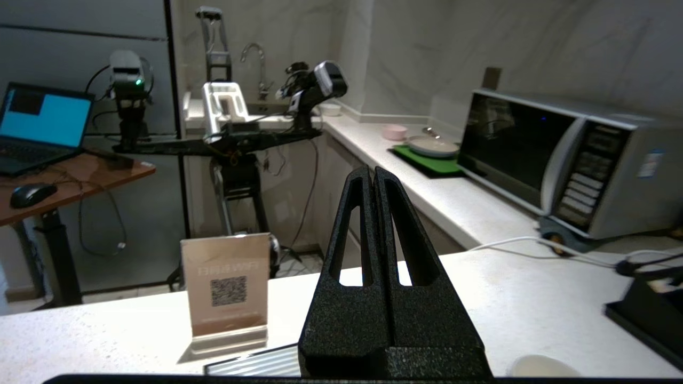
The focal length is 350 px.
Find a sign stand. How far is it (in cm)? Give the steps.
Position in the image: (227, 290)
Edge pixels: (188, 299), (267, 293)
Size in pixels = √((267 − 188)² + (299 − 293)²) = 79 px
Real size ≈ 9.8 cm
Depth = focal length × real size ÷ size in pixels = 350 × 9.8 ÷ 79 = 43.4 cm
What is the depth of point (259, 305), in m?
0.47
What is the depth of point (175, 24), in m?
1.38
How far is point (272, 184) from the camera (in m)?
1.84
